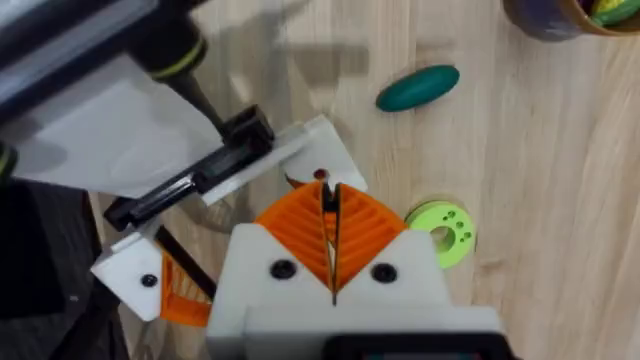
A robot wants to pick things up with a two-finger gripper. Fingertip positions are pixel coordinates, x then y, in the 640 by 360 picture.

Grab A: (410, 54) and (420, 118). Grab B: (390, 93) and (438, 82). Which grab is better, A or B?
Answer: A

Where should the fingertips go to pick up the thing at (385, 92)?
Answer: [[407, 63], [421, 111]]

